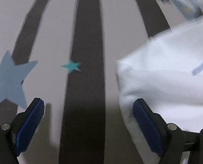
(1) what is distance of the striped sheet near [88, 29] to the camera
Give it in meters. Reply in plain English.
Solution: Relative to the camera, the striped sheet near [88, 29] sits at a depth of 0.183 m.
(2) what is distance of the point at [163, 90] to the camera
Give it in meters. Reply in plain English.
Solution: Relative to the camera, the point at [163, 90] sits at a depth of 0.130 m.
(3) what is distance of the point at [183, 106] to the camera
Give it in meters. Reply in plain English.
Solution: Relative to the camera, the point at [183, 106] sits at a depth of 0.121 m.
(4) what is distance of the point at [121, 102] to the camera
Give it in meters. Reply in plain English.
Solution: Relative to the camera, the point at [121, 102] sits at a depth of 0.137 m.
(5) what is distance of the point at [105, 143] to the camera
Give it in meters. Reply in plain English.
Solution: Relative to the camera, the point at [105, 143] sits at a depth of 0.125 m.
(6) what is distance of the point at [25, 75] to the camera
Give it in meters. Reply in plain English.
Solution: Relative to the camera, the point at [25, 75] sits at a depth of 0.158 m.
